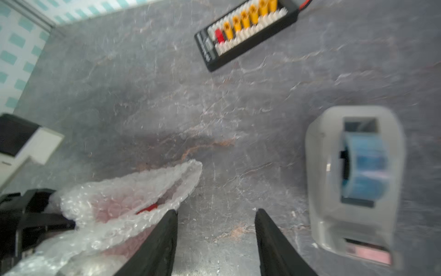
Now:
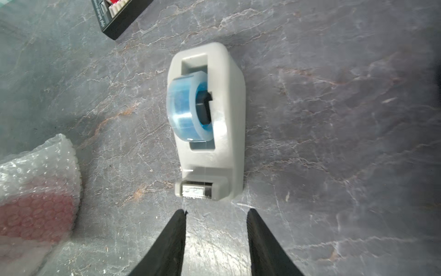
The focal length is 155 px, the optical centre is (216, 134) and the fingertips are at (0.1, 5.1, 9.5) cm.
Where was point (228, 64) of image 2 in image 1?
[401, 131]
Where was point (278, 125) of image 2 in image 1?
[417, 187]
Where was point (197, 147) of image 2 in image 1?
[351, 202]
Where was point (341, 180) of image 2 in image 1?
out of view
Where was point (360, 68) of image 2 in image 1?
out of view
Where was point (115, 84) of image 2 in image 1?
[209, 113]
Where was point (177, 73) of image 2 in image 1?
[336, 126]
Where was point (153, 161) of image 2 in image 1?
[257, 199]
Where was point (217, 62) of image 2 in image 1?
[392, 127]
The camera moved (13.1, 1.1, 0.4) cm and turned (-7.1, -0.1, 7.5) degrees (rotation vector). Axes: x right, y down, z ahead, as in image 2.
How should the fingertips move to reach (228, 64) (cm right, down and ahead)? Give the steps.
Match in image 1: (401, 131)
Lens distortion: small
Corrected for the turn = (401, 131) rotated by (7.1, 0.1, -7.5) degrees = (402, 87)
Shift in x = 402 - 228 = 174 px
Pixels from centre = 402 - 216 = 186 px
Depth = (focal length * move right - pixels from centre * move ahead) / shift = (155 * 13.1 - 186 * 0.4) / 174 = (2030.5 - 74.4) / 174 = 1956.1 / 174 = 11.2 cm
Right of the camera ~ 0.9 cm
Down from the camera ~ -4.7 cm
From the fingertips = (right, down, depth) - fingertips = (0.9, -4.7, 11.2) - (0.1, 5.1, 9.5) = (0.8, -9.8, 1.7) cm
Is that point where the fingertips would close? no
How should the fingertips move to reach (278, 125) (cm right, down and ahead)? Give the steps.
Match in image 1: (417, 187)
Lens distortion: small
Corrected for the turn = (417, 187) rotated by (7.1, 0.1, -7.5) degrees = (417, 141)
Shift in x = 417 - 278 = 139 px
Pixels from centre = 417 - 216 = 201 px
Depth = (focal length * move right - pixels from centre * move ahead) / shift = (155 * 13.1 - 201 * 0.4) / 139 = (2030.5 - 80.4) / 139 = 1950.1 / 139 = 14.0 cm
Right of the camera = (x - centre x) * depth / focal length = (278 - 216) * 14.0 / 155 = 5.6 cm
Down from the camera = (y - centre y) * depth / focal length = (125 - 134) * 14.0 / 155 = -0.8 cm
From the fingertips = (right, down, depth) - fingertips = (5.6, -0.8, 14.0) - (0.1, 5.1, 9.5) = (5.5, -5.9, 4.5) cm
Is that point where the fingertips would close? no
